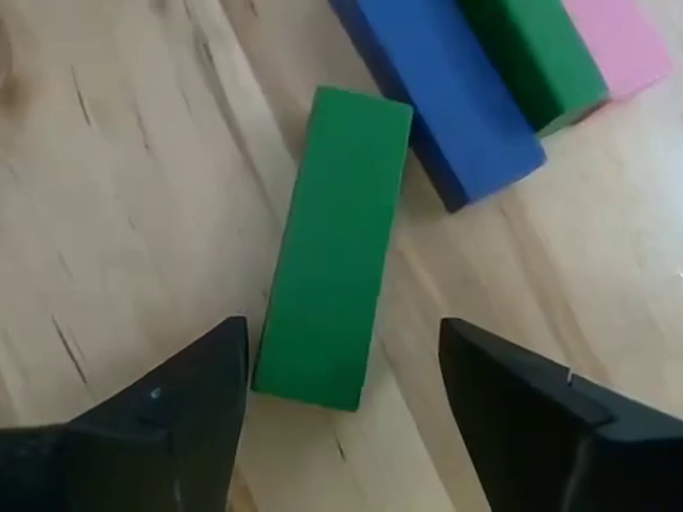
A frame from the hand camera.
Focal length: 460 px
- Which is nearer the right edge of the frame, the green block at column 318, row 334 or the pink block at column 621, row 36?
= the pink block
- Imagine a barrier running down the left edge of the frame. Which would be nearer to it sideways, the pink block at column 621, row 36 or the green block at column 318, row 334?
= the green block
